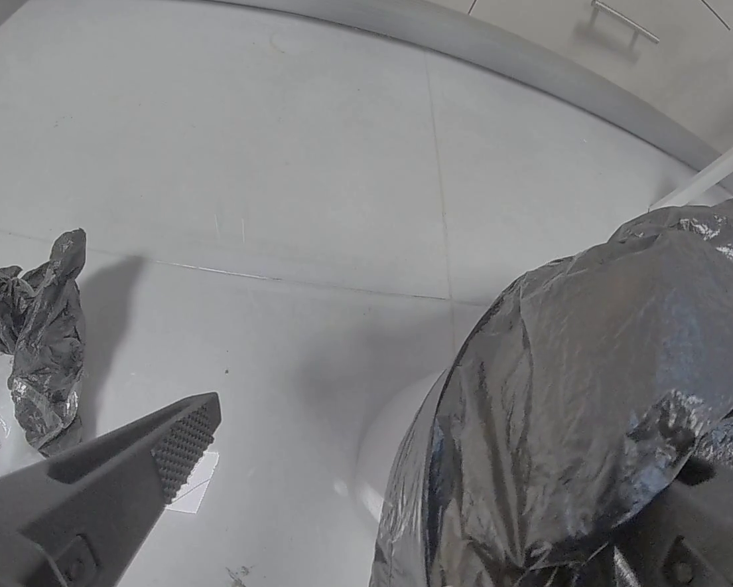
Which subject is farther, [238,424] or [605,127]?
[605,127]

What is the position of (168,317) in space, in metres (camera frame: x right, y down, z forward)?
(-0.172, 0.025, 0.278)

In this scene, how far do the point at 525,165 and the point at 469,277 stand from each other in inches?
9.40

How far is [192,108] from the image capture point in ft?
1.142

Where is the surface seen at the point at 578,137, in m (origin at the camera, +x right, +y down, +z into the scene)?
(0.416, -0.291, 0.550)

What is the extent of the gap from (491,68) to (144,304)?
67.0cm

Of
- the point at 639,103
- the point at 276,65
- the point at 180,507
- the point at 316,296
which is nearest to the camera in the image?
the point at 180,507

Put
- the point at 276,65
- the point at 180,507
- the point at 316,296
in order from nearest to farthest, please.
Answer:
1. the point at 180,507
2. the point at 316,296
3. the point at 276,65

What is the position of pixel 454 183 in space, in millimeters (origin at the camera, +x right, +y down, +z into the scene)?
(113, -138, 414)

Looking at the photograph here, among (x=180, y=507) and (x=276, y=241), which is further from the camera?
(x=276, y=241)

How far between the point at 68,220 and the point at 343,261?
284 mm

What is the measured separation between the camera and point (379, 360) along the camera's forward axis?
31.7cm

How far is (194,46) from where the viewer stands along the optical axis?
38.0 centimetres

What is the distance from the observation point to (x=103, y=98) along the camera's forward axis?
318mm

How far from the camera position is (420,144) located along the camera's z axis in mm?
423

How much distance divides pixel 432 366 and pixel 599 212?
0.410 m

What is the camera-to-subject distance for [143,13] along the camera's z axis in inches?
14.82

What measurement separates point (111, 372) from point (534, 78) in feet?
2.587

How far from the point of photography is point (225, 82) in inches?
14.71

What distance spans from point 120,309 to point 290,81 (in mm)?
351

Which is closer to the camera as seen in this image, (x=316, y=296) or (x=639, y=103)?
(x=316, y=296)

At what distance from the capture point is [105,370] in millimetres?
248

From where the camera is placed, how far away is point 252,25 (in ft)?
1.386
